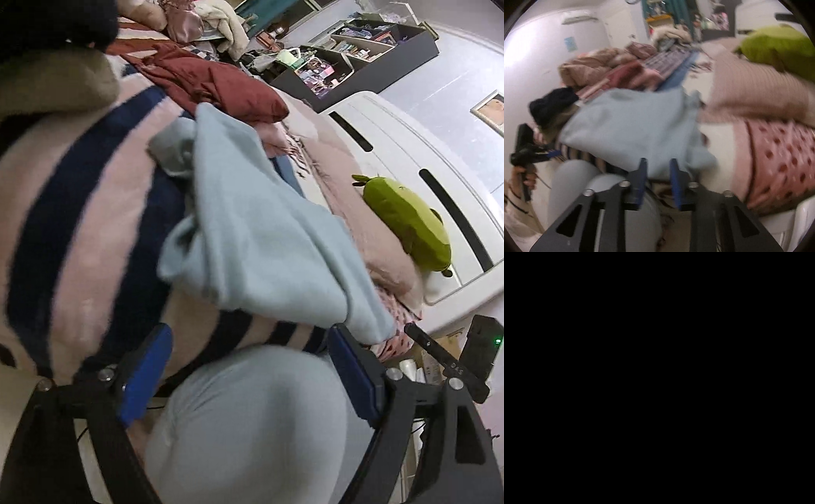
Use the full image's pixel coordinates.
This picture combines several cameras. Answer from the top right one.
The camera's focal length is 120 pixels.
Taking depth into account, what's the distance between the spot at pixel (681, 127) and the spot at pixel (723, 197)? 16.0 cm.
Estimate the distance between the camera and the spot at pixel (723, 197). 6.1 cm.
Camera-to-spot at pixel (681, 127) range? 21.2 cm.
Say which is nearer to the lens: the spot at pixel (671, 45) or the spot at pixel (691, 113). The spot at pixel (691, 113).
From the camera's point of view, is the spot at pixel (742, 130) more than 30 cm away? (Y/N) N.
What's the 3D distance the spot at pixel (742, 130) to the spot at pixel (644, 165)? 19.6 cm.
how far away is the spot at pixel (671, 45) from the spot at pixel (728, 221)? 208.8 cm.
